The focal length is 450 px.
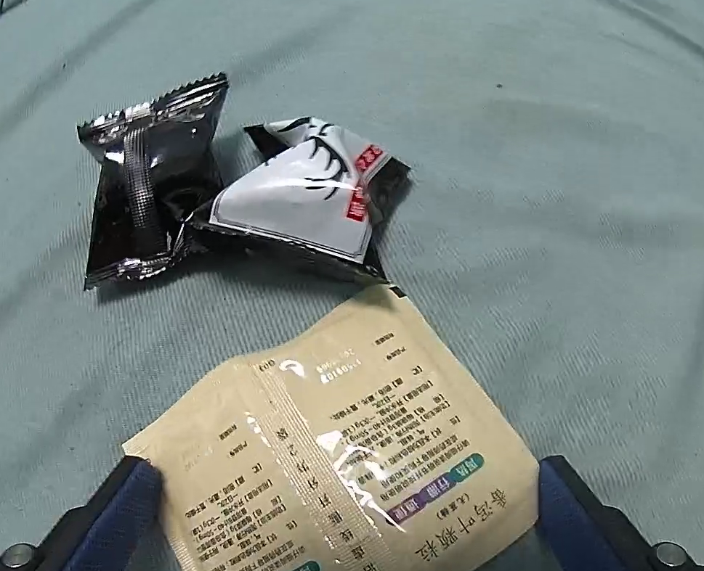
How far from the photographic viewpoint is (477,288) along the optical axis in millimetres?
123

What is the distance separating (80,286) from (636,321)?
0.570 ft

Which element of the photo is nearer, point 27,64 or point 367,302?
point 367,302

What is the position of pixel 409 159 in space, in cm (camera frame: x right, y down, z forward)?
(1.9, -4.3, 14.8)

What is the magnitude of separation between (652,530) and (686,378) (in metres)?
0.05

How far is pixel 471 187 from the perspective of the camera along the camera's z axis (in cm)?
14.2

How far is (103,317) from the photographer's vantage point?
0.393 ft

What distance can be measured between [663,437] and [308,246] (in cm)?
11.3

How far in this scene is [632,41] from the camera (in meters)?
0.21

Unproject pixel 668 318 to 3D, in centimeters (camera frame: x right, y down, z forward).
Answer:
(10.1, 0.7, 11.8)

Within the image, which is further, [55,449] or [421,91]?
[421,91]

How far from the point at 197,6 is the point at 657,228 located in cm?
26.5

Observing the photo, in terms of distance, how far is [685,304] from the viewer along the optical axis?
0.12m

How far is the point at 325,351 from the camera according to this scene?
11.2 centimetres

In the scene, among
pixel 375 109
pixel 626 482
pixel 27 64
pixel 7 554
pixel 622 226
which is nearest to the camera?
pixel 7 554

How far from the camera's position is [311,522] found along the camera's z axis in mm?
90

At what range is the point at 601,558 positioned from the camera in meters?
0.06

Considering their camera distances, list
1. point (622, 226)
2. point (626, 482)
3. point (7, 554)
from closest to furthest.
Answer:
point (7, 554)
point (626, 482)
point (622, 226)

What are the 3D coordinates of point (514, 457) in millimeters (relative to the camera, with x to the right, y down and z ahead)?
(40, 41, 98)

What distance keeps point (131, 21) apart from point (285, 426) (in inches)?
10.54

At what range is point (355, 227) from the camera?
0.12m

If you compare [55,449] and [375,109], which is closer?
[55,449]

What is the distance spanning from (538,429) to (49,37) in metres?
0.37
